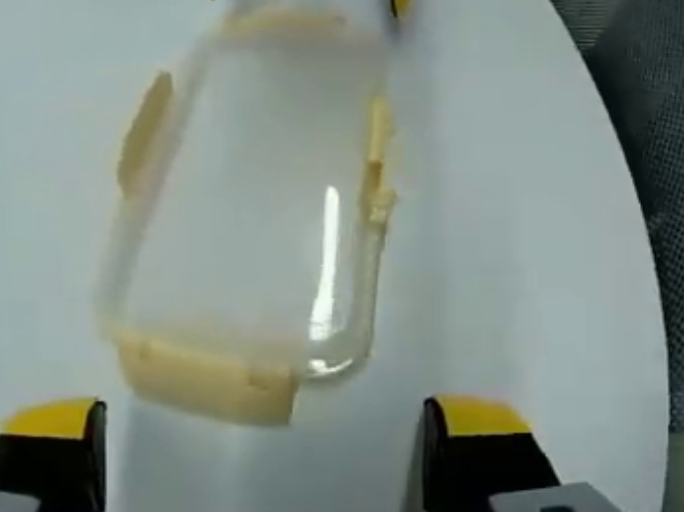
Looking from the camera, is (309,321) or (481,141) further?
(481,141)

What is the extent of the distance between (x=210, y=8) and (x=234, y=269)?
18.9cm

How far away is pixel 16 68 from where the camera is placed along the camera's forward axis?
8.83 inches

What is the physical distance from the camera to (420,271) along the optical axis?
0.531 ft

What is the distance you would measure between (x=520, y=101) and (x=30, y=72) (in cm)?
32.6

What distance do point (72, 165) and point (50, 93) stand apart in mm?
77

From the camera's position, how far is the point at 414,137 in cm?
18.7

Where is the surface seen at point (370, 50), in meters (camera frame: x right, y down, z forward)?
(0.018, -0.112, 0.212)

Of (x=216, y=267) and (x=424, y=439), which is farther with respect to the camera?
(x=216, y=267)

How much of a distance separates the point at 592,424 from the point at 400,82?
0.604 feet

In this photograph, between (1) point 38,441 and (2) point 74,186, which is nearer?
(1) point 38,441

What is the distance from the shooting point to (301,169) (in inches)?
7.09

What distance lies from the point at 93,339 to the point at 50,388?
1.25 inches

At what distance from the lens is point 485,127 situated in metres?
0.190

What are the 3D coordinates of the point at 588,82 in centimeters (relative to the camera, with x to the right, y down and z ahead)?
(15.4, -9.8, 20.6)

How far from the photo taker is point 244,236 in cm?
16.7

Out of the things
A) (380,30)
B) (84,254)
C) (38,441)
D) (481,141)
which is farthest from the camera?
(380,30)

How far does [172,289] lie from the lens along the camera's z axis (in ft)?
0.519

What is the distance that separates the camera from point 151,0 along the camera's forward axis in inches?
9.58

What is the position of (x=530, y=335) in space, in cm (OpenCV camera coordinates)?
(7.4, 3.2, 15.1)

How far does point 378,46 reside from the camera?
0.213 metres

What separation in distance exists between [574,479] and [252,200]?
17.8 cm

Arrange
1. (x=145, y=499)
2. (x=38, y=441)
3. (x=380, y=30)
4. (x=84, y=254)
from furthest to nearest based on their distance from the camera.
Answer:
1. (x=380, y=30)
2. (x=84, y=254)
3. (x=145, y=499)
4. (x=38, y=441)
